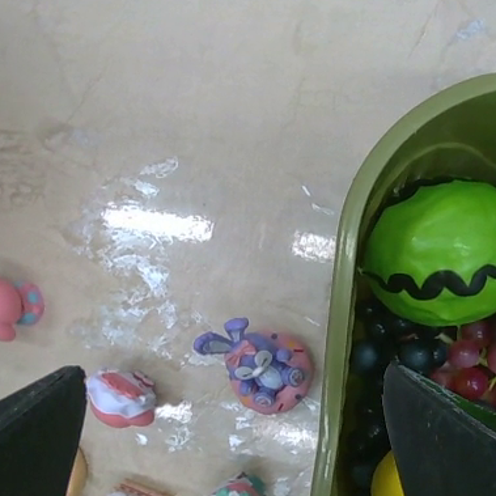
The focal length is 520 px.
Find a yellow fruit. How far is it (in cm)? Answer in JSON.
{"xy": [388, 494], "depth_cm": 27.7}
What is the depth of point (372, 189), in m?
0.222
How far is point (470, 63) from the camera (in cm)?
36.6
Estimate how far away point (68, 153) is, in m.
0.429
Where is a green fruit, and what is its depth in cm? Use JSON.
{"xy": [445, 255], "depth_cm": 24.6}
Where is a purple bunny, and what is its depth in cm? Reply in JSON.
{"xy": [257, 363], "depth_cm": 35.7}
